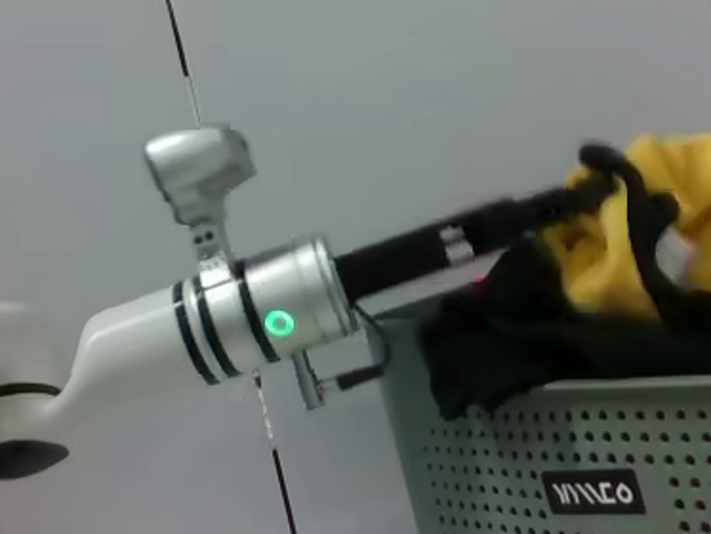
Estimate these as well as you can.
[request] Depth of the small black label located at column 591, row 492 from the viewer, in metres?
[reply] 0.552 m
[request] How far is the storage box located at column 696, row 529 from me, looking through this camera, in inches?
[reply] 20.3 in
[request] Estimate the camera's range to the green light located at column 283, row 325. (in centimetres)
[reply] 54.4 cm
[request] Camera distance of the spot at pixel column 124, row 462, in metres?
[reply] 0.797 m
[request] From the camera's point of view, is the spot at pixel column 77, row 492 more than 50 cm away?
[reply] Yes
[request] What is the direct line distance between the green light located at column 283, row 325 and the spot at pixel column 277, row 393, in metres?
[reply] 0.279 m
